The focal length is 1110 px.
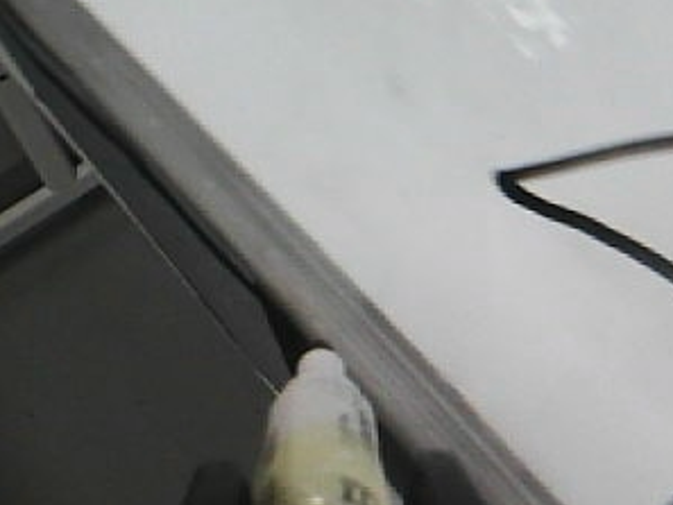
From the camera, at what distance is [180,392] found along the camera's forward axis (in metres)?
1.237

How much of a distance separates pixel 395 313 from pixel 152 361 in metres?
1.017

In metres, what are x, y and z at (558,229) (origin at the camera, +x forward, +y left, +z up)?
(0.245, -0.049, 0.005)

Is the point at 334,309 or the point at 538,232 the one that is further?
the point at 334,309

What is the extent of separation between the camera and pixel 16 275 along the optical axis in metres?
1.346

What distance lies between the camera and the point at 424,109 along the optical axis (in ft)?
0.878

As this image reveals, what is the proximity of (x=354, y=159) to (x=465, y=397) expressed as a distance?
67 mm

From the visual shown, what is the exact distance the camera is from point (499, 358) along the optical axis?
10.03 inches

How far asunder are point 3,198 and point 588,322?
45.76 inches

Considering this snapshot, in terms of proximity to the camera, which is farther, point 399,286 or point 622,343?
point 399,286

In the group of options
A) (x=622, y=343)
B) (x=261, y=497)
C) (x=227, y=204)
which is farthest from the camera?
(x=227, y=204)

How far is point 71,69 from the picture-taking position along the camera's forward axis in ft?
1.154

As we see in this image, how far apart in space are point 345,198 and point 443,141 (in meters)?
0.033

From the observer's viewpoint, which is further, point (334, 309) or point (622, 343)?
point (334, 309)

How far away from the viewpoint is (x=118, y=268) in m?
1.313

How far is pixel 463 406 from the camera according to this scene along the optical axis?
261 millimetres

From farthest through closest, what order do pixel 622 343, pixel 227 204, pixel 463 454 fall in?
pixel 227 204, pixel 463 454, pixel 622 343

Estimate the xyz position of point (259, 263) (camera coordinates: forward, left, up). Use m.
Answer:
(0.299, 0.021, -0.003)

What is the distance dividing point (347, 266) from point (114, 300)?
1.053 metres

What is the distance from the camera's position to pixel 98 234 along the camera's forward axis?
133.6cm

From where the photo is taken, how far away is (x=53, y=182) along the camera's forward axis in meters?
1.298

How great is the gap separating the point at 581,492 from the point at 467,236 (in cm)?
6.3

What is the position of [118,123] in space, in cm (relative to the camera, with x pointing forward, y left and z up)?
(33.8, 6.6, 3.9)
